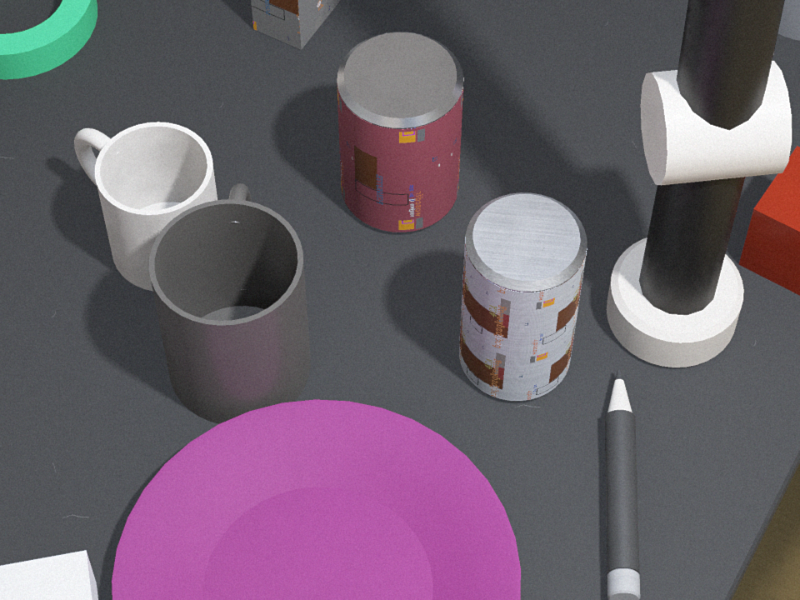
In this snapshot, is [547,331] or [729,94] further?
[547,331]

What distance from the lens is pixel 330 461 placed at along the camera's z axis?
1.039 meters

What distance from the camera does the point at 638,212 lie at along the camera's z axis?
45.24 inches

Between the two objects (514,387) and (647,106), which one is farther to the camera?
(514,387)

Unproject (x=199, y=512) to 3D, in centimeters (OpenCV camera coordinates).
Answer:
(-11.2, 11.8, 101.9)

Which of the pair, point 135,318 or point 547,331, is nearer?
point 547,331

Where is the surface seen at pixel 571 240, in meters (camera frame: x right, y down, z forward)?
(0.092, -0.032, 0.986)

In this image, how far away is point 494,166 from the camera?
3.837 feet

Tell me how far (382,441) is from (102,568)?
0.561ft

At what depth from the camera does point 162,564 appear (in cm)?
99.9

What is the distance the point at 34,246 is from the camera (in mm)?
1134

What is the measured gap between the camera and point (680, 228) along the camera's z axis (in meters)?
0.999

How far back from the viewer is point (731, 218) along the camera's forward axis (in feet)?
3.280

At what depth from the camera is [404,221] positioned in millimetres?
1125

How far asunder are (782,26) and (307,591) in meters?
0.512

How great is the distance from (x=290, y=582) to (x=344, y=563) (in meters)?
0.032

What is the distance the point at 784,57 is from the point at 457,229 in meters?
0.263
